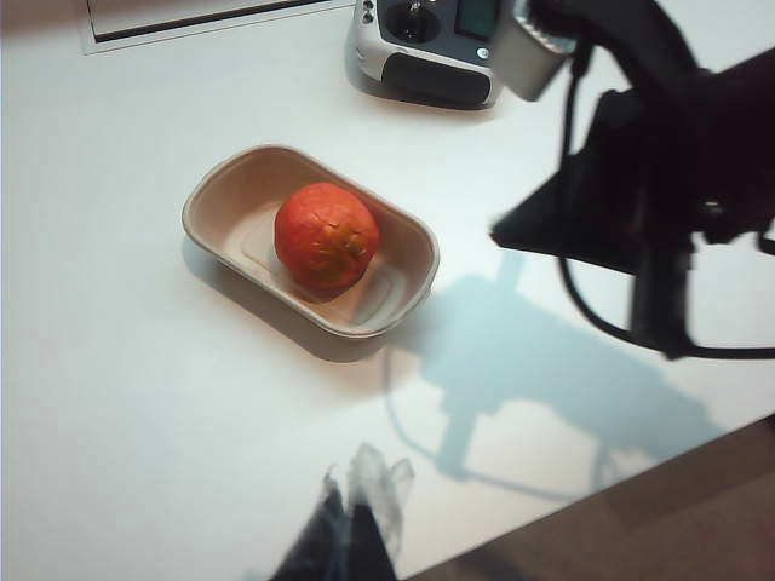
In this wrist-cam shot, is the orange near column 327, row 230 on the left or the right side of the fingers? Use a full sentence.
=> In this image, the orange near column 327, row 230 sits on the gripper's left.
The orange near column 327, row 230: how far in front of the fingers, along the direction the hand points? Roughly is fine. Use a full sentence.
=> The fingertips would draw level with the orange near column 327, row 230 after a forward move of 0.28 m.
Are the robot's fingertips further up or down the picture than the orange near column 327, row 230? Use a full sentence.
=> The robot's fingertips are further down in the picture.
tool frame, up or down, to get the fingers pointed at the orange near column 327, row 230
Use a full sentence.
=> For pointing at the orange near column 327, row 230, the required vertical shift in the gripper's own frame is down.
